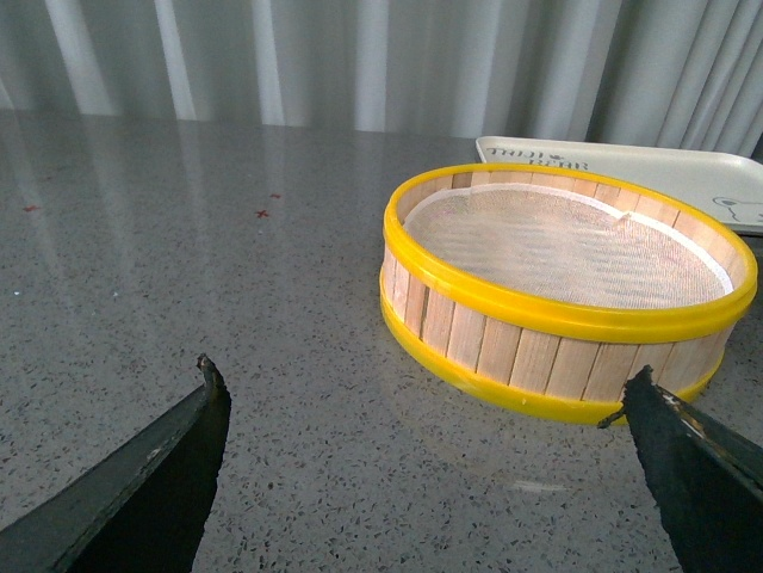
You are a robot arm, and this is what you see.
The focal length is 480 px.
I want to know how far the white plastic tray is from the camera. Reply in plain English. From where the picture was taken, the white plastic tray is about 59.8 cm away.
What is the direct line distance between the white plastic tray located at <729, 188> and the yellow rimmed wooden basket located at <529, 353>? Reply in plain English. The direct distance between the white plastic tray located at <729, 188> and the yellow rimmed wooden basket located at <529, 353> works out to 54.8 cm.
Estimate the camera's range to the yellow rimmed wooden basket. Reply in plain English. Seen from the camera, the yellow rimmed wooden basket lies at a depth of 22.8 cm.
